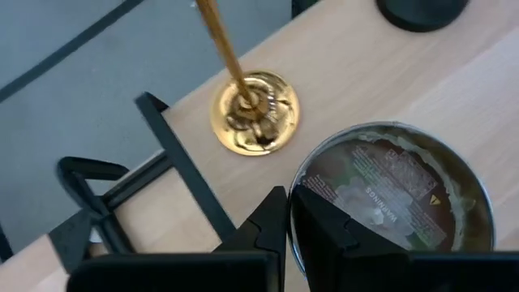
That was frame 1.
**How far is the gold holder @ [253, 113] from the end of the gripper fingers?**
roughly 9 centimeters

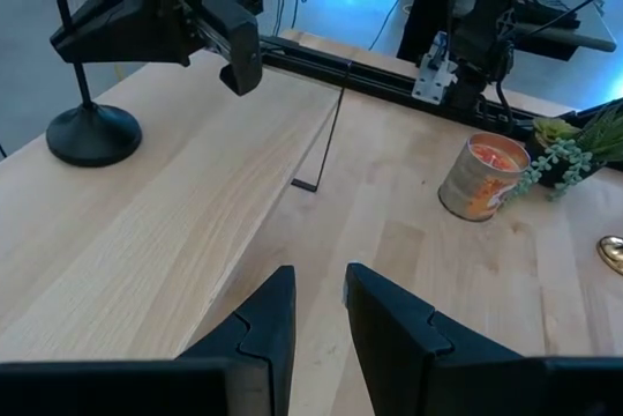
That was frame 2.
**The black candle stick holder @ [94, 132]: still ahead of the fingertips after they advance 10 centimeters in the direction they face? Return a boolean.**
true

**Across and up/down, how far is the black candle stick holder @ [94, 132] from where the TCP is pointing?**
left: 15 centimeters / up: 2 centimeters

